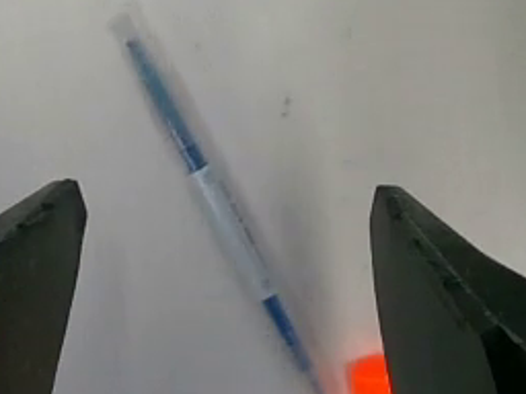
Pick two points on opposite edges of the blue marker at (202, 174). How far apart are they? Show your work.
True span ≈ 13.2 cm
Opposite edges: (124, 17), (300, 369)
Span in pixels = √((300 - 124)² + (369 - 17)²) = 394 px
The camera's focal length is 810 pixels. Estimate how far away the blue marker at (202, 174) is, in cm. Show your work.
Depth = focal length · true span / span in pixels = 810 · 13.2 / 394 = 27.1 cm
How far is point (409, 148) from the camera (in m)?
0.264
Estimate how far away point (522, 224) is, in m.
0.273
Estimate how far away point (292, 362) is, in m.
0.272
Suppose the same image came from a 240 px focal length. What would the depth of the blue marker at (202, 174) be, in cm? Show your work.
Depth = focal length · true span / span in pixels = 240 · 13.2 / 394 = 8.0 cm
